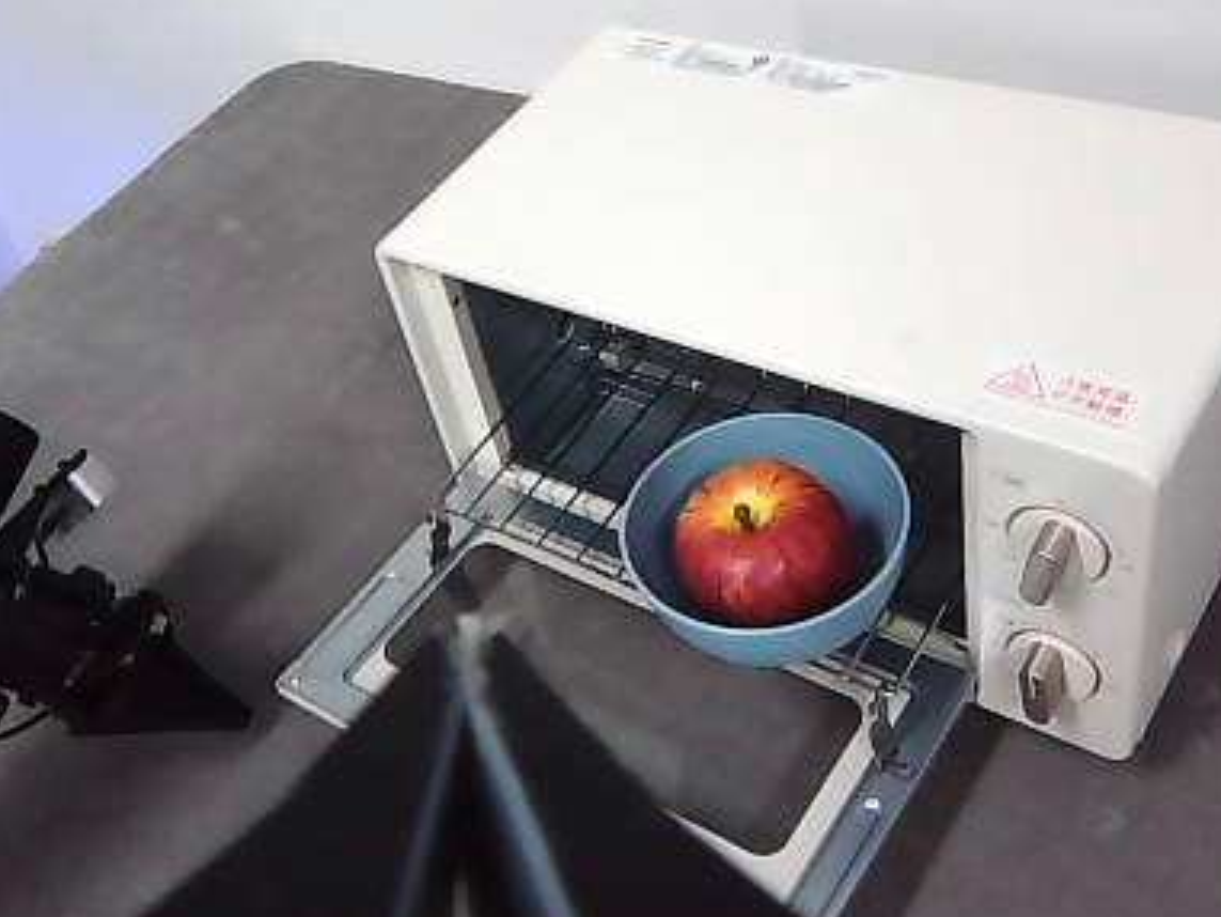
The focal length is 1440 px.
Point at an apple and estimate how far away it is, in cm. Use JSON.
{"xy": [761, 537], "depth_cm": 57.9}
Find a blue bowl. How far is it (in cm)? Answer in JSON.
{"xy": [834, 450], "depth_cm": 61.9}
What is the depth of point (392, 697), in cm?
11.3
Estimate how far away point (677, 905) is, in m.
0.083
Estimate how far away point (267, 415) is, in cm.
91.8
